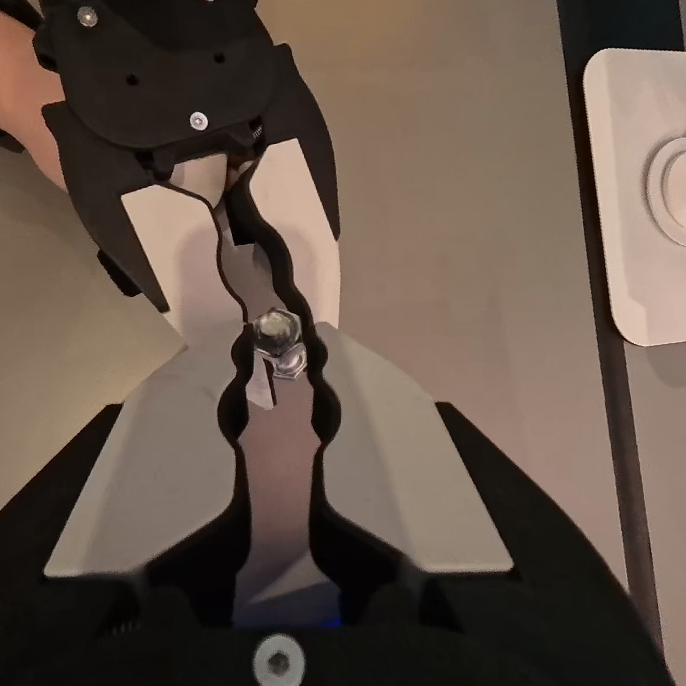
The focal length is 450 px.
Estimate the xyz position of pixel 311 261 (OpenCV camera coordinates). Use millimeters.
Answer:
(-13, -31, 170)

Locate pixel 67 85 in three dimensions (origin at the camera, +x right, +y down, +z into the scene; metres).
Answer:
(-0.084, -0.079, 0.127)

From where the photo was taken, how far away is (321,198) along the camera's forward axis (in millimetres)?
170

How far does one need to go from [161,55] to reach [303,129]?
0.053 m

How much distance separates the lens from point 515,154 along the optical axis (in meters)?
0.342

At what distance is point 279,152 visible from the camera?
6.38 inches

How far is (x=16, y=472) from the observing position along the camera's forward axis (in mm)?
220

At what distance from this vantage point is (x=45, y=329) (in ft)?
0.754

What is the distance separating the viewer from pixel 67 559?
60 mm

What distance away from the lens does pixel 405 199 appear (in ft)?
1.019

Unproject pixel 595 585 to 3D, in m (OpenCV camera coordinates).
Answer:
(0.034, 0.034, 0.067)

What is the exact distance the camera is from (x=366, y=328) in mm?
296

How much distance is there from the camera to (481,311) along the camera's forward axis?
32.6cm

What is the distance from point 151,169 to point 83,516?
126 millimetres

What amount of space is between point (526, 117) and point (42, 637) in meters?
0.395
